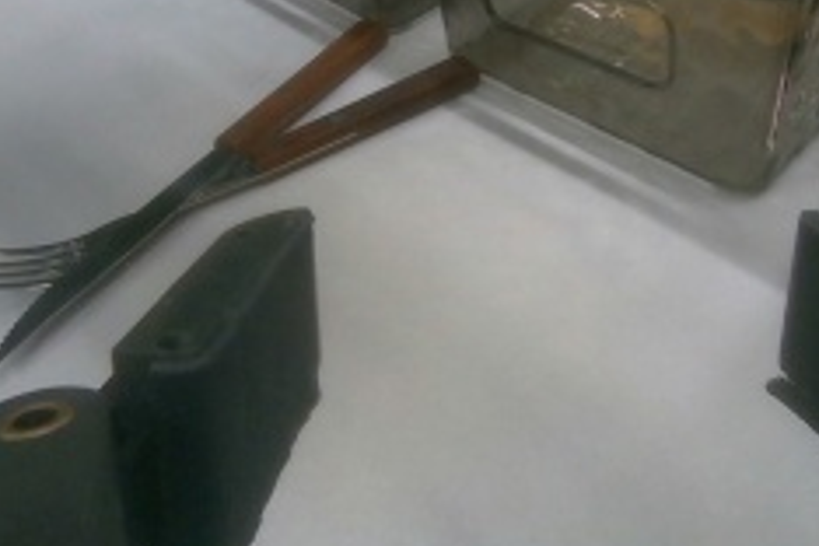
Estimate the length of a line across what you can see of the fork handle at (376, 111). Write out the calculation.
Actual span: about 9.6 cm
Edges: (257, 167), (473, 67)
Apparent span = sqrt((473 - 257)^2 + (167 - 67)^2) = 238 px
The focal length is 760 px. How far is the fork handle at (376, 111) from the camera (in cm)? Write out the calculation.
Depth = focal length * actual span / apparent span = 760 * 9.6 / 238 = 30.7 cm
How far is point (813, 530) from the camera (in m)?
0.177
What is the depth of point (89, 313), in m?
0.251
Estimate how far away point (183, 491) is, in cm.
7.1
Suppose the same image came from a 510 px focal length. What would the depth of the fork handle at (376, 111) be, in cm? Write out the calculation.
Depth = focal length * actual span / apparent span = 510 * 9.6 / 238 = 20.6 cm
